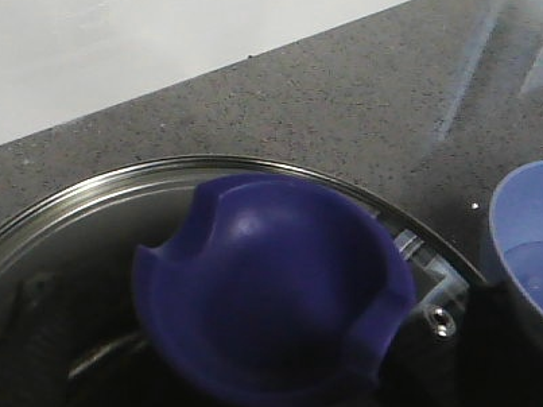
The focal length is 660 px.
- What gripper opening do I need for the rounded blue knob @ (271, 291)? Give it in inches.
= 2.1
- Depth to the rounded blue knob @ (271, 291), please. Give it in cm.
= 14.5
